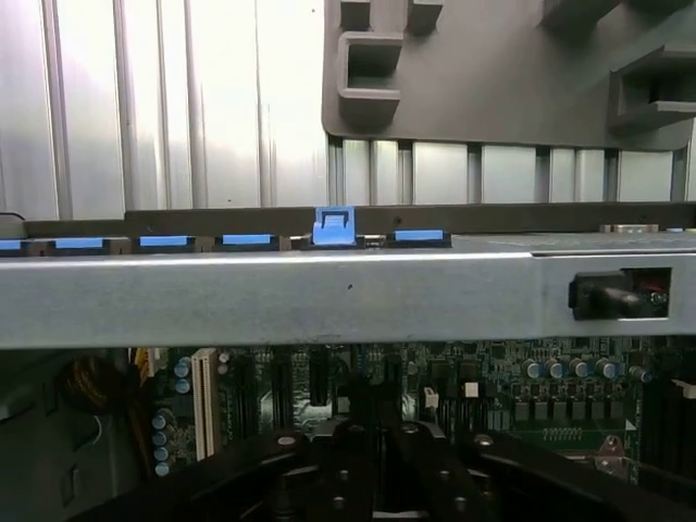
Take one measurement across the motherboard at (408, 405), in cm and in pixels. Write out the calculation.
Real size ≈ 27.4 cm
Edges: (151, 412), (641, 400)
Size in the image = √((641 − 151)² + (412 − 400)²) = 490 px
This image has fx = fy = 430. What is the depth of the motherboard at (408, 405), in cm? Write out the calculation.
Distance = focal length × real size ÷ size in the image = 430 × 27.4 ÷ 490 = 24.0 cm
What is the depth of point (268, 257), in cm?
8.2
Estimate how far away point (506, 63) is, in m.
0.23
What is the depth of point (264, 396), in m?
0.24
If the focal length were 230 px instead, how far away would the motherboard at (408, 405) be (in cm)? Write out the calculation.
Distance = focal length × real size ÷ size in the image = 230 × 27.4 ÷ 490 = 12.9 cm
